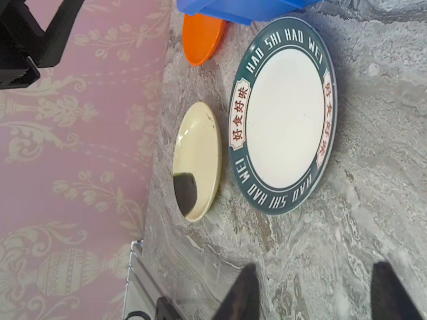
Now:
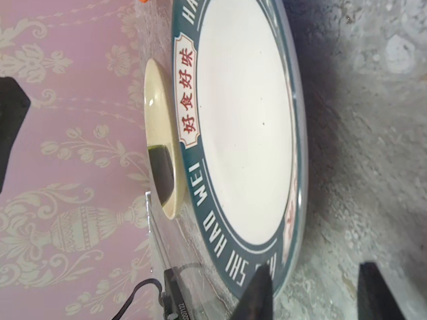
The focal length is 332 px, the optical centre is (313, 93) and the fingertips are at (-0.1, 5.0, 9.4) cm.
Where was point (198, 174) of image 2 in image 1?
[242, 165]
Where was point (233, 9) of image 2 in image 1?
[287, 64]
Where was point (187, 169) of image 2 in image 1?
[234, 163]
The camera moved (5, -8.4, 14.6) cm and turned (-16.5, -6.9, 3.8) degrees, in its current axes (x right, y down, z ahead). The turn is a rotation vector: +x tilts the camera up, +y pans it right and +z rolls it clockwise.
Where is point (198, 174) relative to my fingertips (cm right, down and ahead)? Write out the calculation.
Match in image 1: (242, 165)
Lens distortion: small
Without the rotation = (242, 165) rotated by (16.5, 6.9, -3.8) degrees = (286, 71)
Disparity in y = 71 - 174 = -103 px
Pixels from centre = 71 - 93 = -22 px
Depth = (focal length * move down - pixels from centre * move ahead) / disparity = (332 * (-8.4) - (-22) * 14.6) / (-103) = (-2788.8 - (-321.2)) / (-103) = -2467.6 / (-103) = 24.0 cm
Right of the camera ≈ -8.4 cm
Down from the camera ≈ 5.5 cm
From the fingertips = (right, down, depth) - fingertips = (-8.4, 5.5, 24.0) - (-0.1, 5.0, 9.4) = (-8.3, 0.5, 14.6) cm
Would the fingertips close on that exact spot? no
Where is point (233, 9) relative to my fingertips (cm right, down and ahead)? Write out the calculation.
Match in image 1: (287, 64)
Lens distortion: small
Without the rotation = (287, 64) rotated by (16.5, 6.9, -3.8) degrees = (322, -37)
Disparity in x = 322 - 233 = 89 px
Pixels from centre = 322 - 313 = 9 px
Depth = (focal length * move right - pixels from centre * move ahead) / disparity = (332 * 5 - 9 * 14.6) / 89 = (1660 - 131.4) / 89 = 1528.6 / 89 = 17.2 cm
Right of the camera ≈ -4.1 cm
Down from the camera ≈ -4.1 cm
From the fingertips = (right, down, depth) - fingertips = (-4.1, -4.1, 17.2) - (-0.1, 5.0, 9.4) = (-4.0, -9.1, 7.8) cm
Would the fingertips close on that exact spot? no
